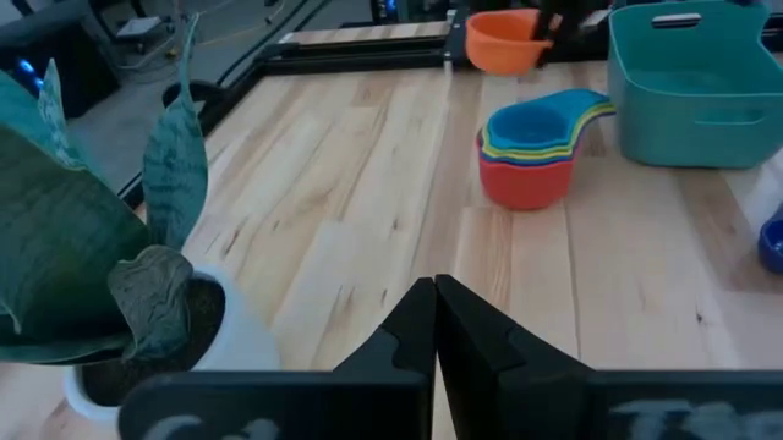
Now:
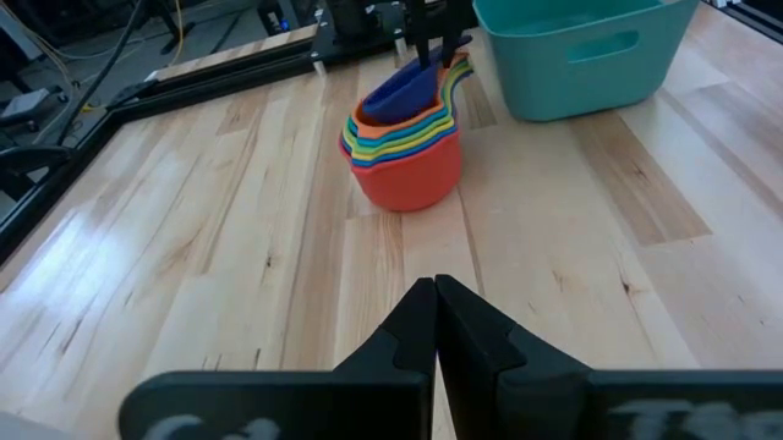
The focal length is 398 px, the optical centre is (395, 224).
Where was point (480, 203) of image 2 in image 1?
[583, 220]
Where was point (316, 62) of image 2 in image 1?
[446, 61]
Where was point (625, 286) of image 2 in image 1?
[699, 317]
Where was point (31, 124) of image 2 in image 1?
[140, 46]
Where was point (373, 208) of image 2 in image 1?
[487, 200]
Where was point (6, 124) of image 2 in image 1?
[118, 41]
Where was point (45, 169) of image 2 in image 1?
[203, 103]
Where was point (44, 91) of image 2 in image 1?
[157, 19]
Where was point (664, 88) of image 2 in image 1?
[774, 162]
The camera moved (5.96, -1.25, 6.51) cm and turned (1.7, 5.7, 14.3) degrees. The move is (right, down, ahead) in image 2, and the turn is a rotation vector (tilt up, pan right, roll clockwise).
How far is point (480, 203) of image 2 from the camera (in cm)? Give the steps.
Same point in image 1: (583, 220)
Lens distortion: small
Corrected for the turn = (583, 220) rotated by (-1.7, -5.7, -14.3) degrees = (532, 192)
Shift in x = 532 − 480 = 52 px
Pixels from centre = 532 − 395 = 137 px
Depth = (focal length × move right − pixels from centre × move ahead) / shift = (398 × 5.96 − 137 × 6.51) / 52 = (2372.08 − 891.87) / 52 = 1480.21 / 52 = 28.5 cm
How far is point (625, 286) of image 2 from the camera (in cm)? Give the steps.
Same point in image 1: (699, 317)
Lens distortion: small
Corrected for the turn = (699, 317) rotated by (-1.7, -5.7, -14.3) degrees = (656, 254)
Shift in y = 254 − 286 = -32 px
Pixels from centre = 254 − 224 = 30 px
Depth = (focal length × move down − pixels from centre × move ahead) / shift = (398 × (-1.25) − 30 × 6.51) / (-32) = (-497.5 − 195.3) / (-32) = -692.8 / (-32) = 21.6 cm
